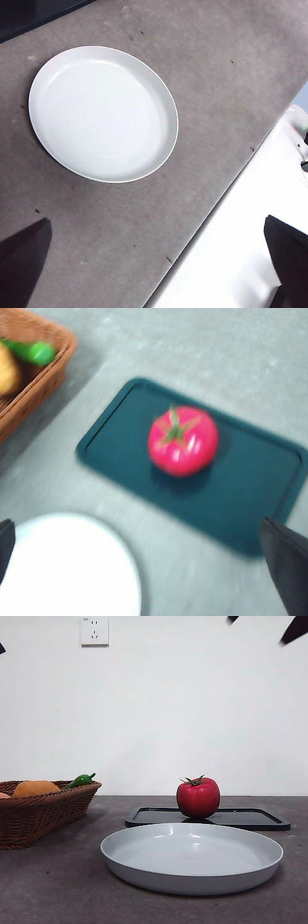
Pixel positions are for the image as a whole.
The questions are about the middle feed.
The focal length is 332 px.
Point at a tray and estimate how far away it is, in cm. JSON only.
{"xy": [249, 487], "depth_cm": 39.6}
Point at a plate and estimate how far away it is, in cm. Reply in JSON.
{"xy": [72, 575], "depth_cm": 36.7}
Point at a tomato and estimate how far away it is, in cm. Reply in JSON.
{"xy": [182, 441], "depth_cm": 35.9}
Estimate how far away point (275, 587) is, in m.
0.35
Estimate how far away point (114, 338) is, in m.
0.53
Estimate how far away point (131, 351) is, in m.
0.52
